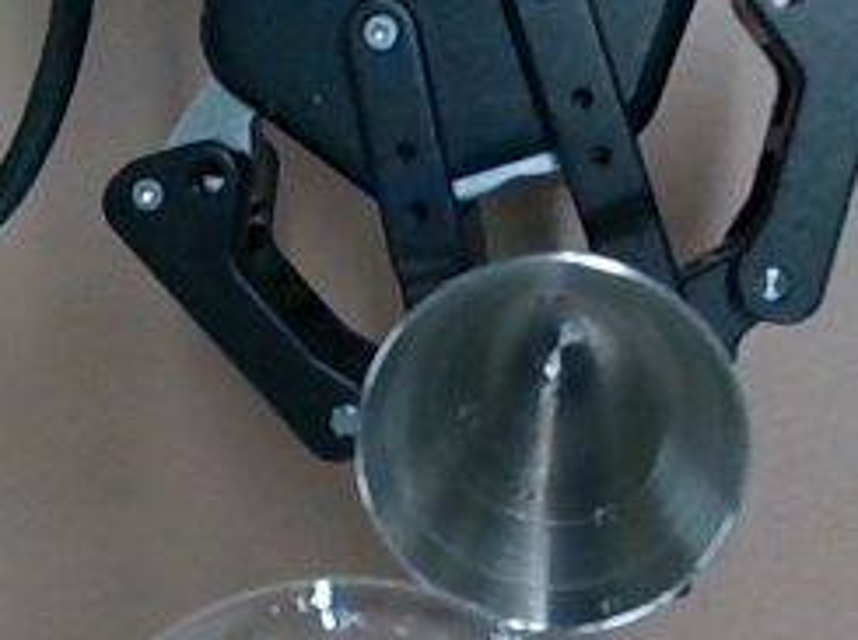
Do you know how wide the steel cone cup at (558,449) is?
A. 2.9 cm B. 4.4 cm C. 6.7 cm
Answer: B
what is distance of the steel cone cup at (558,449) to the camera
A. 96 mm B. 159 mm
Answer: B
